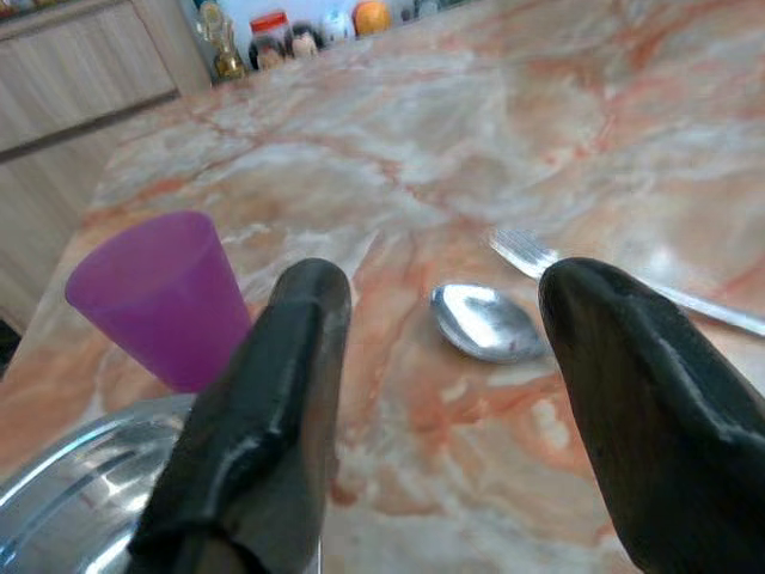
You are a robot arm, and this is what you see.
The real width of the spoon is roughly 0.048 m.
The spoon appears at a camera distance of 0.229 m.
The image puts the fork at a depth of 0.281 m.
